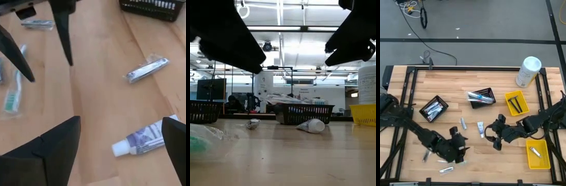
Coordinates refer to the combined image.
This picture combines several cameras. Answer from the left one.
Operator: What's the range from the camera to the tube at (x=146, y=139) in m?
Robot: 0.197
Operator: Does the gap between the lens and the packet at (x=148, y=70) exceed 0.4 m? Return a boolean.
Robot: false
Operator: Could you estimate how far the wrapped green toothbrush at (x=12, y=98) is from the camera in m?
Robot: 0.284
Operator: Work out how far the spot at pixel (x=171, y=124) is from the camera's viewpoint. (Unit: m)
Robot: 0.087
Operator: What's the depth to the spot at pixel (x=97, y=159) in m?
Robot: 0.214
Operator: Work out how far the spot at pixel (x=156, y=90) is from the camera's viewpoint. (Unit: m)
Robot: 0.254
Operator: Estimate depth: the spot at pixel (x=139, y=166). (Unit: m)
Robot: 0.199
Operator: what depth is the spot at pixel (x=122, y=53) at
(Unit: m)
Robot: 0.312
